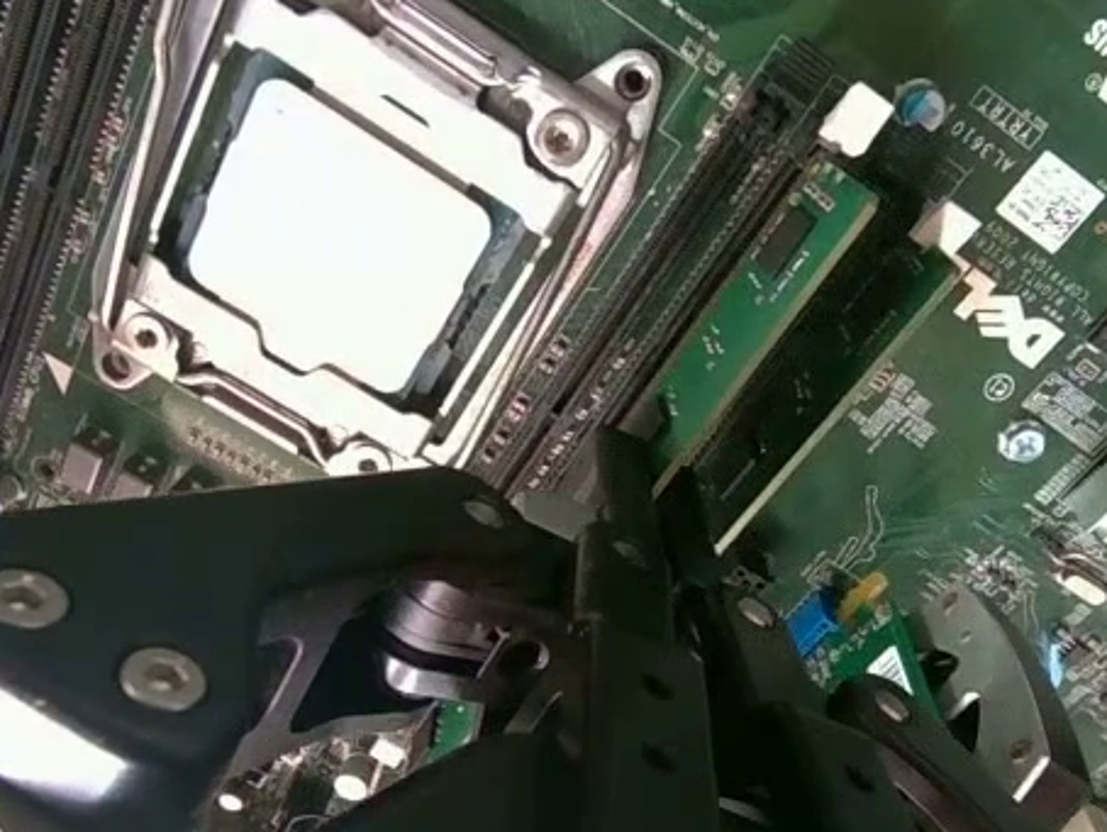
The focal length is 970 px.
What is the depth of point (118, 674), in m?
0.073
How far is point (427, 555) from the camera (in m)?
0.108
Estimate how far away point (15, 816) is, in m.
0.070
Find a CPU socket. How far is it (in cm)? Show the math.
Pixel: (364, 203)
Opposite edges: (134, 140), (575, 291)
Span in pixels = sqrt((575 - 134)**2 + (291 - 140)**2) = 466 px
Physical span ~ 7.8 cm
Depth = focal length * physical span / span in pixels = 970 * 7.8 / 466 = 16.2 cm
